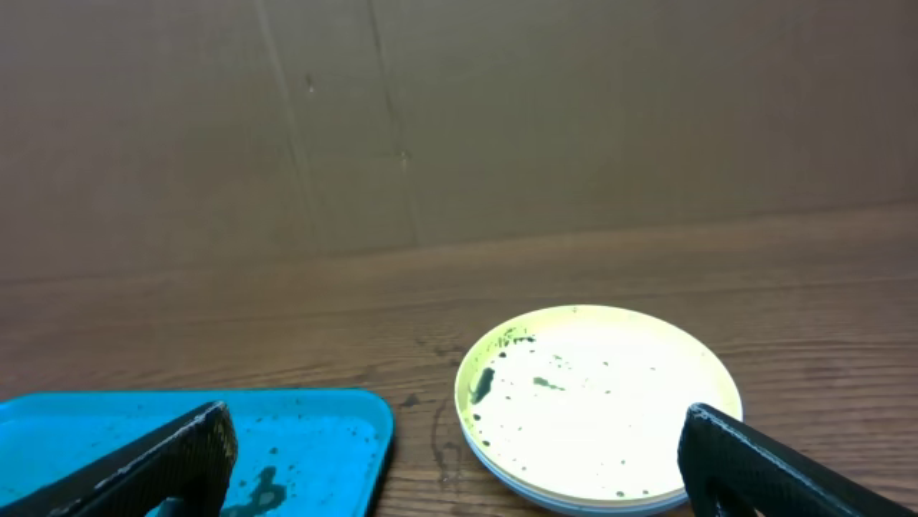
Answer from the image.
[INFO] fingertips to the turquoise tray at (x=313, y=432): 11.7 in.
